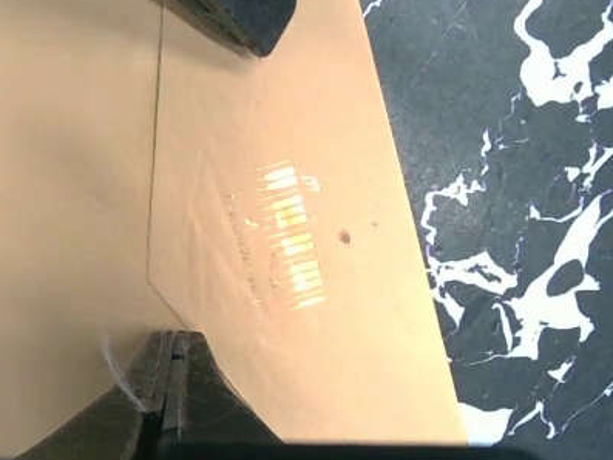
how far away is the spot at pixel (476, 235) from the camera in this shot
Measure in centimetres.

15.7 cm

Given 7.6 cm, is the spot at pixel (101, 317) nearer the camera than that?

no

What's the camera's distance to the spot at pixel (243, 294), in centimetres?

14.8 cm

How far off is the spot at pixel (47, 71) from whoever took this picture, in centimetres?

13.3 cm

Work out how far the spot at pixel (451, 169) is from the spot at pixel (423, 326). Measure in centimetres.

3.6 cm

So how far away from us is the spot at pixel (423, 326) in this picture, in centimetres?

15.6 cm

